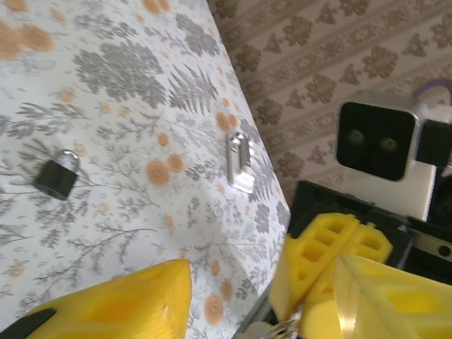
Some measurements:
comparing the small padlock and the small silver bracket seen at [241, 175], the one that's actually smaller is the small padlock.
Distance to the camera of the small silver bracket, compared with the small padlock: farther.
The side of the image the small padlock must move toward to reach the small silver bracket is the right.
